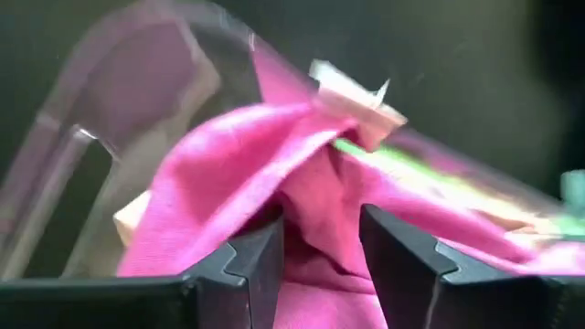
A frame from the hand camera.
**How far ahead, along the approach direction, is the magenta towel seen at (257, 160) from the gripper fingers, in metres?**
Approximately 0.006 metres

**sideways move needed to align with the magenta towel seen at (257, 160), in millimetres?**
Left: 25 millimetres

